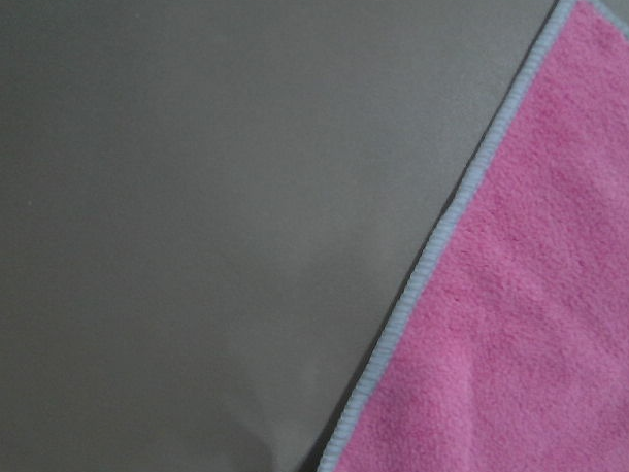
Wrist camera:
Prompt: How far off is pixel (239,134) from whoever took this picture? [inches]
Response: Roughly 6.4 in.

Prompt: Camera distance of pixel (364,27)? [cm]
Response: About 17.6 cm.

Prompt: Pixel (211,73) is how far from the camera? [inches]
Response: I'd say 6.4 in.

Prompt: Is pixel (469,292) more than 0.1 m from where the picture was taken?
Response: Yes.

